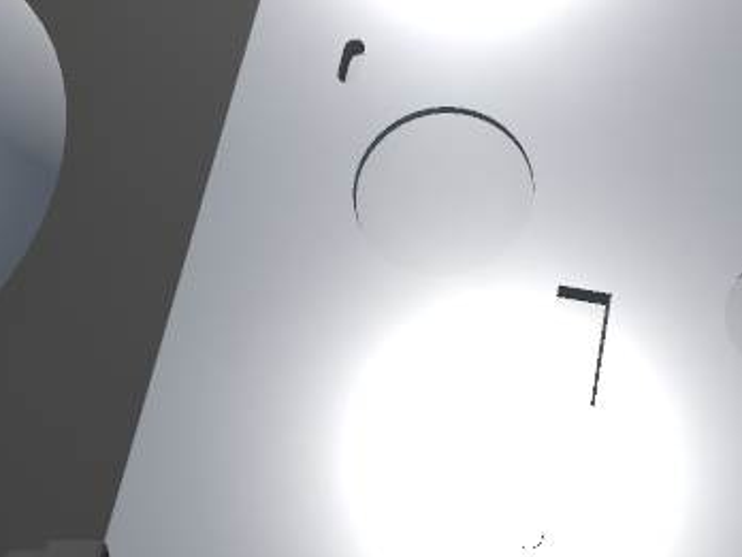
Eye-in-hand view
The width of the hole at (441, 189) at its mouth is 0.041m.
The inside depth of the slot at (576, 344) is 0.011m.
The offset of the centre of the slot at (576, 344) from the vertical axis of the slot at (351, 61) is 0.086m.
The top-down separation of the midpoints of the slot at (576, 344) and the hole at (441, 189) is 0.045m.
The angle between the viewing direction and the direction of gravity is 17°.
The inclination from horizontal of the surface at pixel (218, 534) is 0°.
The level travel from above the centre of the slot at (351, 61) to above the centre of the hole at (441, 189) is 0.040m.
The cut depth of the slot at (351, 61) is 0.007m.
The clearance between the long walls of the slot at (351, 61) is 0.005m.
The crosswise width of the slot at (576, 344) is 0.011m.
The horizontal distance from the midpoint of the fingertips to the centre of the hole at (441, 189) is 0.081m.
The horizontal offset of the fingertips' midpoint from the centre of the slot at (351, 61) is 0.117m.
